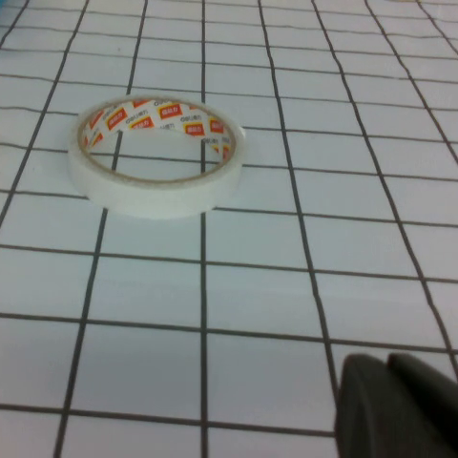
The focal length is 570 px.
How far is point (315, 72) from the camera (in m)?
0.417
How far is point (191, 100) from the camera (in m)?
0.342
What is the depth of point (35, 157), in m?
0.323
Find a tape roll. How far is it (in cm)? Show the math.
Pixel: (156, 199)
Opposite edges: (69, 156), (242, 156)
Apparent span = 242 - 69 = 173 px
Physical span: about 9.0 cm
Distance = focal length * physical span / apparent span = 570 * 9.0 / 173 = 29.7 cm
